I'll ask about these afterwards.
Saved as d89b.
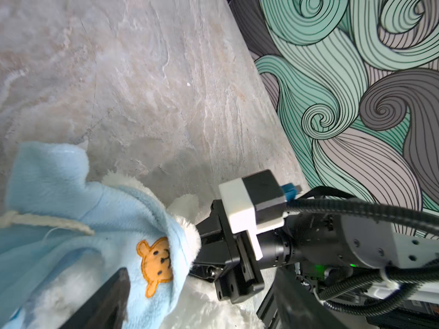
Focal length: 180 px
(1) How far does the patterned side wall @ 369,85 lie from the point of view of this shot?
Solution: Looks like 54.9 centimetres.
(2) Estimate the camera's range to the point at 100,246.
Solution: Close to 9.9 centimetres.
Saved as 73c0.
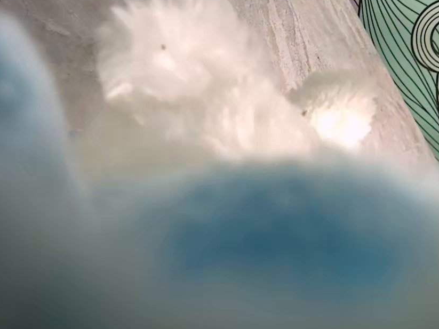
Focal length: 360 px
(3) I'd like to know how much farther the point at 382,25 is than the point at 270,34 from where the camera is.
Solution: My estimate is 23.6 centimetres.
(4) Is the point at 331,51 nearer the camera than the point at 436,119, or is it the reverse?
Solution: The point at 331,51 is closer to the camera.
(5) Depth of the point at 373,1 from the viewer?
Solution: The point at 373,1 sits about 60.9 centimetres away.
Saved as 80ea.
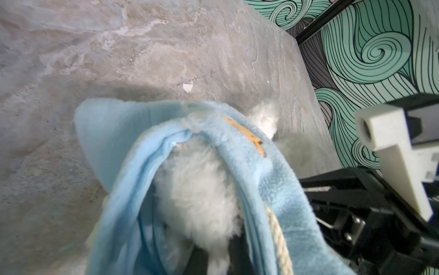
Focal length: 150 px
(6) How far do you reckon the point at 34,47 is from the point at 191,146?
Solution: It's about 19.5 centimetres.
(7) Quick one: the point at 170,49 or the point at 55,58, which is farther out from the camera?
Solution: It would be the point at 170,49.
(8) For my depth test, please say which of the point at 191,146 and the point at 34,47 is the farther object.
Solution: The point at 34,47, by depth.
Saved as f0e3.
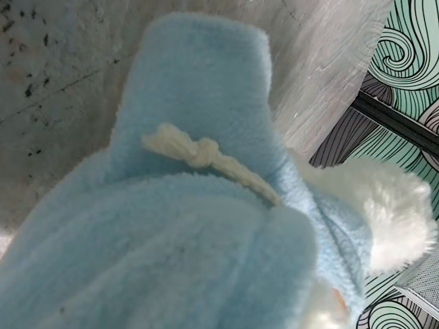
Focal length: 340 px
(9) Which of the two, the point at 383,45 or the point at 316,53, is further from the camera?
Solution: The point at 383,45, by depth.
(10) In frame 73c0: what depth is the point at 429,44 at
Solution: I'd estimate 58.9 centimetres.
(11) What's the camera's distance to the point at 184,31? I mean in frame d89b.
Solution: The depth is 43.8 centimetres.
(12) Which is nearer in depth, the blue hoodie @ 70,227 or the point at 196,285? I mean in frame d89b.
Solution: Should be the blue hoodie @ 70,227.
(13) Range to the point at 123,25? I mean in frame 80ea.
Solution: The depth is 20.5 centimetres.
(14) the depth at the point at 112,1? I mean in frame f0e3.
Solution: Approximately 12.9 centimetres.
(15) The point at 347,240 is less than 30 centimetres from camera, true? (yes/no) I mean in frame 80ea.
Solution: yes
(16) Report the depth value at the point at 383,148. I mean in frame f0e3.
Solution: 80.6 centimetres or so.
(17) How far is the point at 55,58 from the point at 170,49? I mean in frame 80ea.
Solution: ~13.6 centimetres
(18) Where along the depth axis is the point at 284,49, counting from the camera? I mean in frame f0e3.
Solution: 28.9 centimetres, roughly.
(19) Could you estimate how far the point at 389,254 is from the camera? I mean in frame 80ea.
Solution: It's about 12.7 centimetres away.
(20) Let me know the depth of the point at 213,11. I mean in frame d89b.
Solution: About 54.0 centimetres from the camera.
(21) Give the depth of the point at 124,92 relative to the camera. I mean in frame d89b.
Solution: Its depth is about 30.1 centimetres.
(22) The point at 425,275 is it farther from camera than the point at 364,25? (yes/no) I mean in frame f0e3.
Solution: yes
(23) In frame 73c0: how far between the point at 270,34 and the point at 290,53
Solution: It's about 3.1 centimetres.
